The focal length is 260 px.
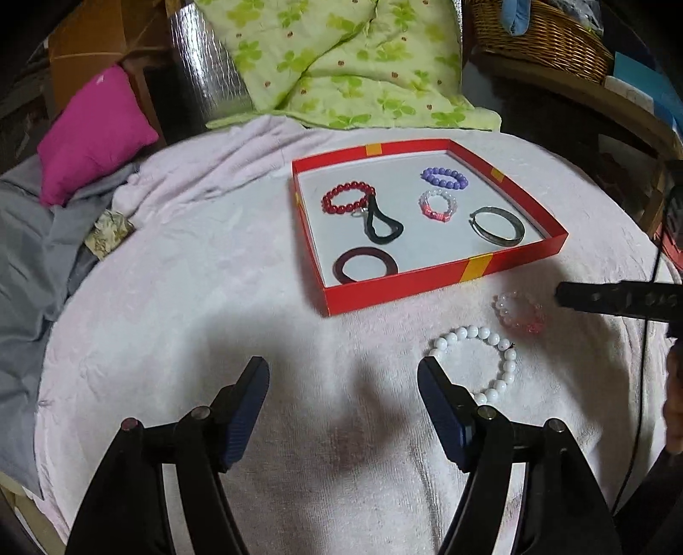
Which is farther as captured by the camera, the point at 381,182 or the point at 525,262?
the point at 381,182

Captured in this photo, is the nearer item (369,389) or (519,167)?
(369,389)

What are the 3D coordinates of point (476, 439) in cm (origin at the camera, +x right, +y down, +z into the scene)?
(4.3, 4.7, 6.6)

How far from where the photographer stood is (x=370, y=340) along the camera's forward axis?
190mm

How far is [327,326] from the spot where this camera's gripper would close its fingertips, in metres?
0.072

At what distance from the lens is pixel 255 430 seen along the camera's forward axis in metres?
0.154

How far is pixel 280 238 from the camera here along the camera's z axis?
0.279 m

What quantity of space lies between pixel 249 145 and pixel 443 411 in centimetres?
49.9

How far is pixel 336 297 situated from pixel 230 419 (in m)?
0.124

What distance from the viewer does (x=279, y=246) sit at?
27.1 cm

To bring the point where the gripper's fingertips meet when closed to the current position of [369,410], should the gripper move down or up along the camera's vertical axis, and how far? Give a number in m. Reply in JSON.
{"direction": "down", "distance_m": 0.041}

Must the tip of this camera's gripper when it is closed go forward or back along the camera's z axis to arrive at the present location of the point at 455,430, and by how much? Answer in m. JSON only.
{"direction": "back", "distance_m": 0.060}

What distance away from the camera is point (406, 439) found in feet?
0.464

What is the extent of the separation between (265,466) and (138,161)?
733mm

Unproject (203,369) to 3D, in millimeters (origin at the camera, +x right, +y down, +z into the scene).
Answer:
(-112, 62, 185)

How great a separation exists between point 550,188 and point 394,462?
474 millimetres

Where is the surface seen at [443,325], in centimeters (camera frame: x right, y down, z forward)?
(7.8, 2.5, 18.8)

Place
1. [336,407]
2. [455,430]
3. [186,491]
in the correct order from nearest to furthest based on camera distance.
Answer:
[186,491], [455,430], [336,407]

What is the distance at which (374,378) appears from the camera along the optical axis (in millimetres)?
171

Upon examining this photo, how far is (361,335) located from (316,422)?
0.236 ft

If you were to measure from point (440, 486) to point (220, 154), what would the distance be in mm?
554

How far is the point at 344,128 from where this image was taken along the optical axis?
1.772ft

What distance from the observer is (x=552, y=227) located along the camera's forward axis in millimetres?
218

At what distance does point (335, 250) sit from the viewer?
9.56 inches

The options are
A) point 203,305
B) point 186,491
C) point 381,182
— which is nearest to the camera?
point 186,491

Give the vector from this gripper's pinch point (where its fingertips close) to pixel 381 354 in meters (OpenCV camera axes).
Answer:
(0.029, 0.009, 0.051)
